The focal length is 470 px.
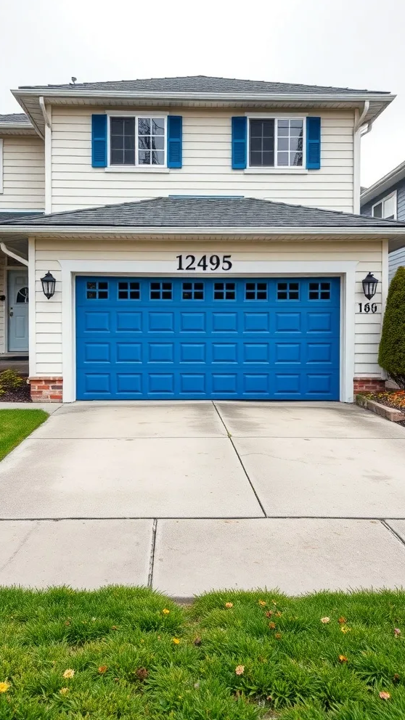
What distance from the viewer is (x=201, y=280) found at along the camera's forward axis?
8964 mm

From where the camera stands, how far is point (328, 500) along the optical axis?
4.08m

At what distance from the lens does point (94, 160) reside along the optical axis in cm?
960

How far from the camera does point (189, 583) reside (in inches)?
110

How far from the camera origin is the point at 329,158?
9870 millimetres

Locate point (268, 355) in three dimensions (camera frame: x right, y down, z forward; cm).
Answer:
(126, -9, 900)

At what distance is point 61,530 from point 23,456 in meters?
2.10

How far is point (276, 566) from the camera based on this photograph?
300 cm

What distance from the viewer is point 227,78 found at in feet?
39.9

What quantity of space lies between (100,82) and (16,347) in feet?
24.1

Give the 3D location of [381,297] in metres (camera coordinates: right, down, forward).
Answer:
(3.37, -1.18, 8.86)

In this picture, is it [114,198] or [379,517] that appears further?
[114,198]

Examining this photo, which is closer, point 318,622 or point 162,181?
point 318,622

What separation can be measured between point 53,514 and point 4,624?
152cm

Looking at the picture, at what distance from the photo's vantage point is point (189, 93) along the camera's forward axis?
365 inches

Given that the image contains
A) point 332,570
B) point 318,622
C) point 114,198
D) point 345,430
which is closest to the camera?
point 318,622

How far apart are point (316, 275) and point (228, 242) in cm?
180

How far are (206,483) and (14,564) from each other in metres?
1.93

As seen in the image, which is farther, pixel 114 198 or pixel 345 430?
pixel 114 198

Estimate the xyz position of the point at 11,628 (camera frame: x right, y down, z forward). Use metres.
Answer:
(-0.92, 1.30, 2.27)

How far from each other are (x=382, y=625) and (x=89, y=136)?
9.97m

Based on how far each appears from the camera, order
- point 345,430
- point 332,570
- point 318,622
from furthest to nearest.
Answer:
point 345,430 > point 332,570 > point 318,622

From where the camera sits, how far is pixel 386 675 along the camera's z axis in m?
1.97
